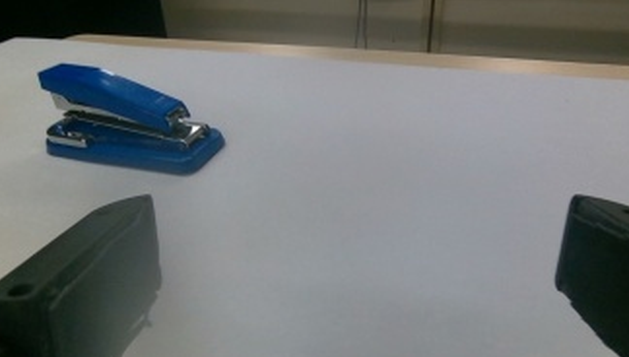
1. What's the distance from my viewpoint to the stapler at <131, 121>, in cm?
About 29.2 centimeters.
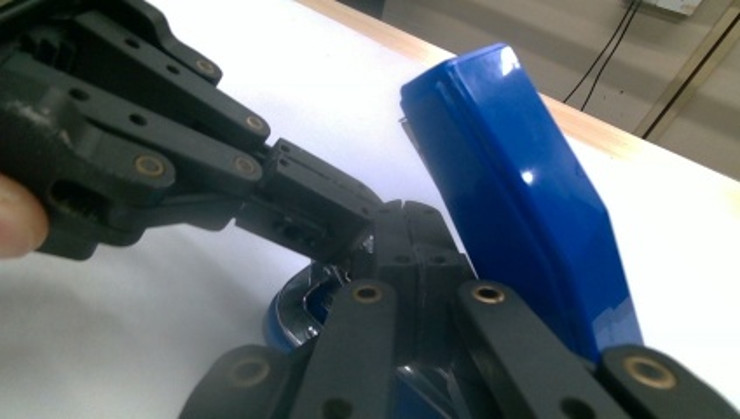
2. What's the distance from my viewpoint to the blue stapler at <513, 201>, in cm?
About 7.0 centimeters.
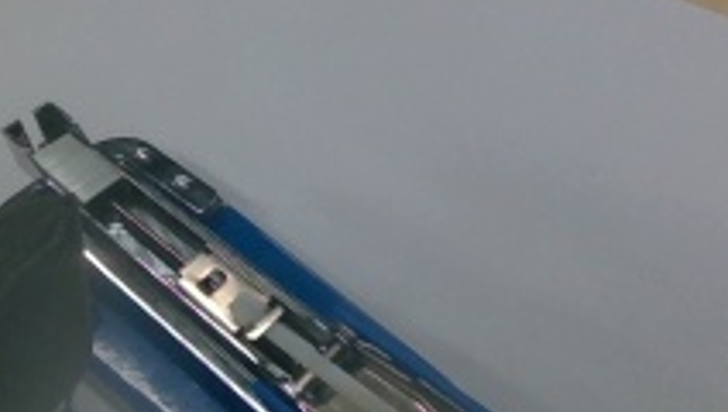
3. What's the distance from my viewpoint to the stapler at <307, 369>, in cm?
About 14.8 centimeters.
